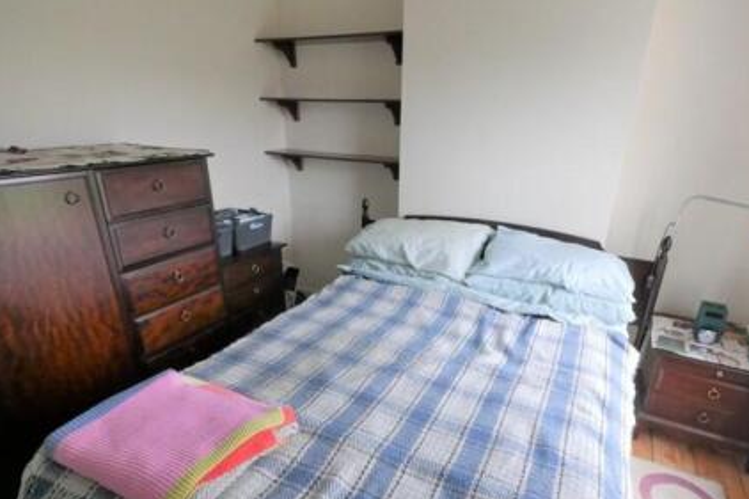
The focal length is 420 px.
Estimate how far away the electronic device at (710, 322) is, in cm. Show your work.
Edge pixels: (709, 300), (709, 345)
Real size ≈ 20.7 cm
Size in pixels = 345 - 300 = 45 px
Distance = focal length * real size / size in pixels = 420 * 20.7 / 45 = 193.2 cm
